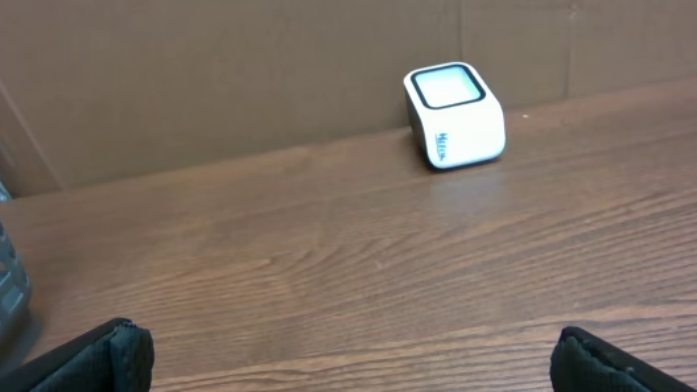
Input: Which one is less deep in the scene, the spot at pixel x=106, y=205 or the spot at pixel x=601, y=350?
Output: The spot at pixel x=601, y=350
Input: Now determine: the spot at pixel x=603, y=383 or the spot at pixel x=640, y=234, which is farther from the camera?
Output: The spot at pixel x=640, y=234
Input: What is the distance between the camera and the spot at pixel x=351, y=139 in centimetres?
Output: 61.0 cm
